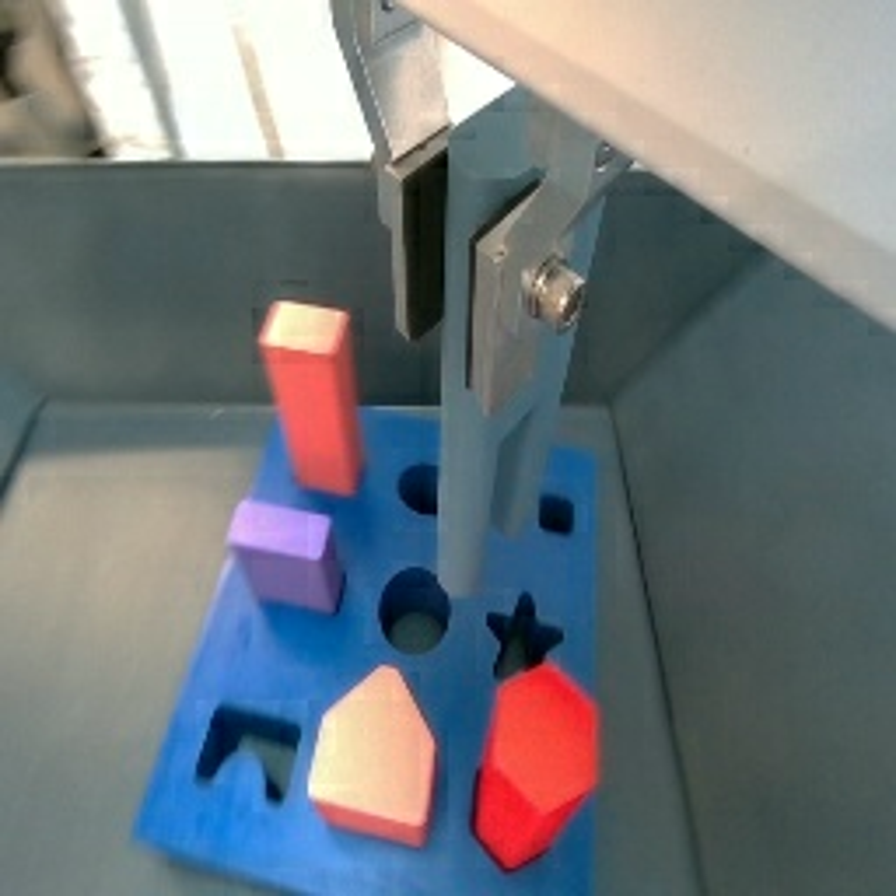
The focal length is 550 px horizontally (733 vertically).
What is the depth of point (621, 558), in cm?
40.1
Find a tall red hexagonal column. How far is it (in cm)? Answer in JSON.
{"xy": [544, 743], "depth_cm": 19.7}
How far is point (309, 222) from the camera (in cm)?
39.2
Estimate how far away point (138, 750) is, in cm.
33.7
